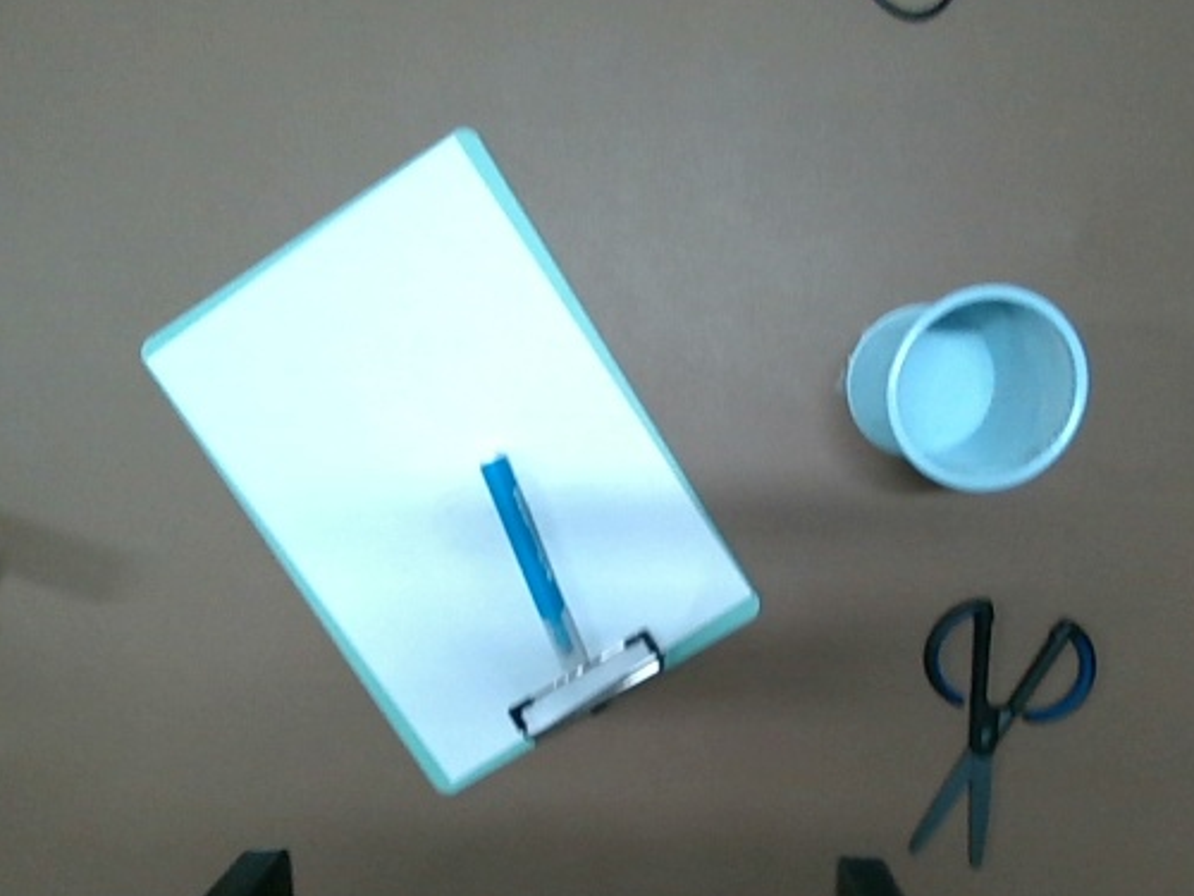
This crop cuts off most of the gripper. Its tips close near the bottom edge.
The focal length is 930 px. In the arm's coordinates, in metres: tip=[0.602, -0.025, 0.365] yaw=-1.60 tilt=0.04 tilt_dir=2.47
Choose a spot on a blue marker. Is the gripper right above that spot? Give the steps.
Blue marker: at (502, 486)
Where the gripper would land: (624, 553)
Gap right in the image ≈ -0.065 m
Gap up in the image ≈ 0.041 m
Image right, in the arm's axes = (cos(yaw), sin(yaw)) = (cos(-1.60), sin(-1.60)) = (-0.029, -1.000)
Image up, in the arm's axes = (-sin(yaw), cos(yaw)) = (1.000, -0.029)
Move = gap right × image right + gap up × image up = -0.065 × (-0.029, -1.000) + 0.041 × (1.000, -0.029) = (0.043, 0.064) m
Goal = tip + move = (0.602, -0.025) + (0.043, 0.064) = (0.645, 0.039) m
Distance to move = √(0.043² + 0.064²) = 0.077 m
Lined up (within 0.02 m)? 0.077 ≥ 0.02, so no
